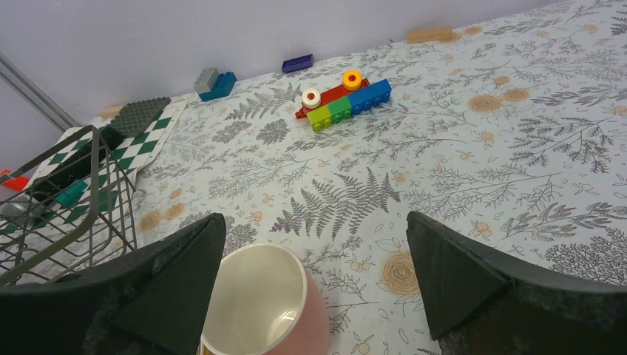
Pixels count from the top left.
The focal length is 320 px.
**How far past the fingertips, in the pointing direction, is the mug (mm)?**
11

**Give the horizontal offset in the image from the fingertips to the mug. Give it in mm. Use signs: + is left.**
+46

